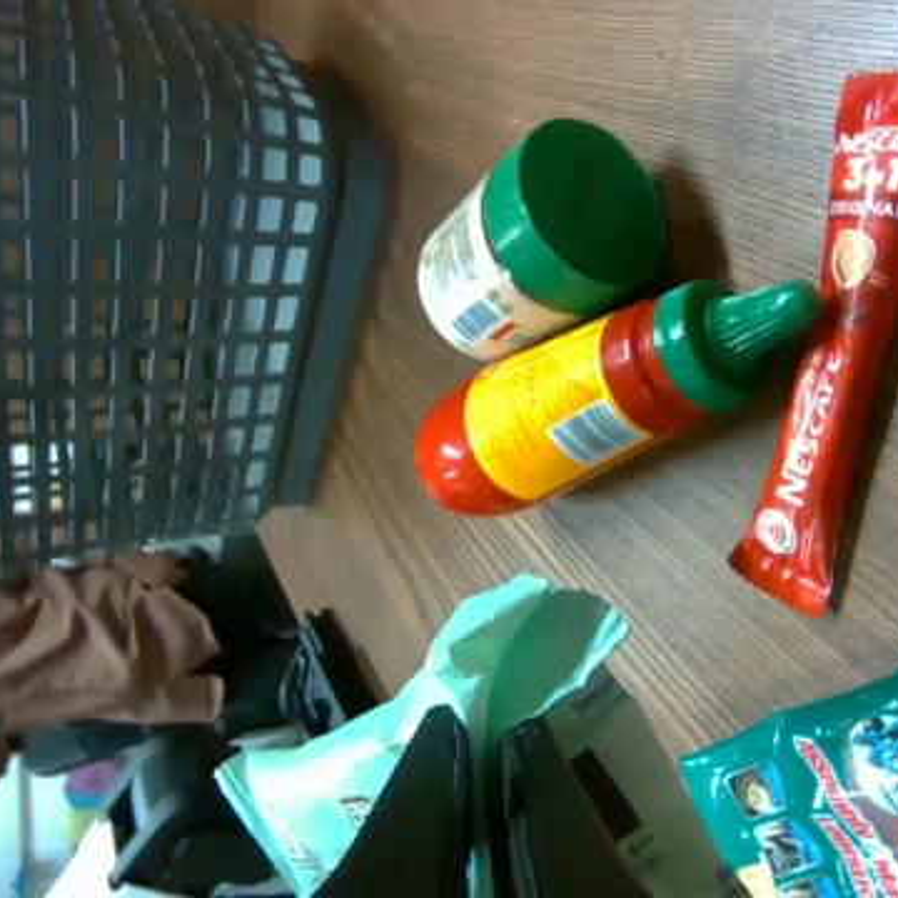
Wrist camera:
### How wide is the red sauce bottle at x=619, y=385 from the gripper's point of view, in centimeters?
4.6 cm

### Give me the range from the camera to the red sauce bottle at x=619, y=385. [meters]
0.261 m

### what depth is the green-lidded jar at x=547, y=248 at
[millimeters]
271 mm

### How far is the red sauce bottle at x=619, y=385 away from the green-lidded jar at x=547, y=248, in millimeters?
53 mm

